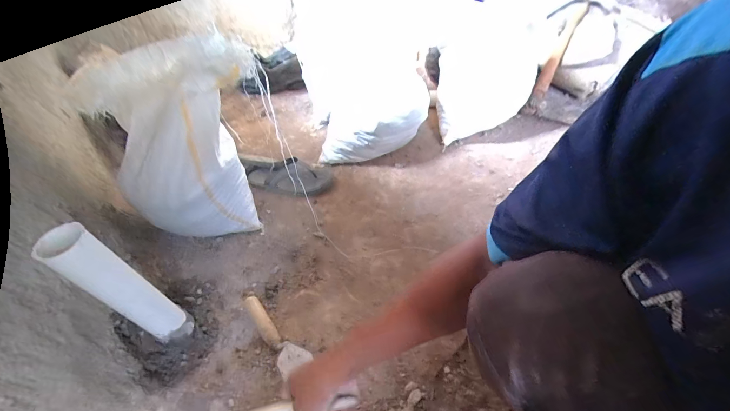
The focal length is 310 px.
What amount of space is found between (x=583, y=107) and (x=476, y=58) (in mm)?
384

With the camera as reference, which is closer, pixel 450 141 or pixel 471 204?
pixel 471 204

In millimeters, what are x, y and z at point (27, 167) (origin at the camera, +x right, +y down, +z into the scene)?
(-602, -67, 559)

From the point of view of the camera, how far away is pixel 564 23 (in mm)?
1055

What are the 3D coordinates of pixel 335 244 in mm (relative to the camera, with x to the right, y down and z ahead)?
(-75, 99, 793)

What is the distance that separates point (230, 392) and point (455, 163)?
78.1 centimetres

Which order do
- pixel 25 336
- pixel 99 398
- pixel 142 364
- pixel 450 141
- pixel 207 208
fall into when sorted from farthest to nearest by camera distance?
pixel 450 141, pixel 207 208, pixel 142 364, pixel 99 398, pixel 25 336

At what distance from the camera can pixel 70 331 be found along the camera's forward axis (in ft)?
1.483

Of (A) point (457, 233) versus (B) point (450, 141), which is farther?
(B) point (450, 141)

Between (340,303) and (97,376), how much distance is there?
0.407 metres

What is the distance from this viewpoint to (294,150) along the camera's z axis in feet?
3.373

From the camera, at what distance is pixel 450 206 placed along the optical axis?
829 millimetres

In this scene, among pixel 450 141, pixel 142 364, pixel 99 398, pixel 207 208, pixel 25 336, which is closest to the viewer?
pixel 25 336

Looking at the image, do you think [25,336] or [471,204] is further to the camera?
[471,204]

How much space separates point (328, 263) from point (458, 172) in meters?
0.453

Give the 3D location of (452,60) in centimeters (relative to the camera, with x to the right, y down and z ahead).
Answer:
(26.6, -44.0, 95.4)

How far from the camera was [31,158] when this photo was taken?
1.880ft

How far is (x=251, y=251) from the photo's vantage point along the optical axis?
799 millimetres

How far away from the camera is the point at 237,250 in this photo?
802mm

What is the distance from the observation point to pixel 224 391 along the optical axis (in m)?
0.564

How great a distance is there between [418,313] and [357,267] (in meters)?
0.356

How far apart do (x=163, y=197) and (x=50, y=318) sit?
0.302m

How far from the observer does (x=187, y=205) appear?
2.349ft
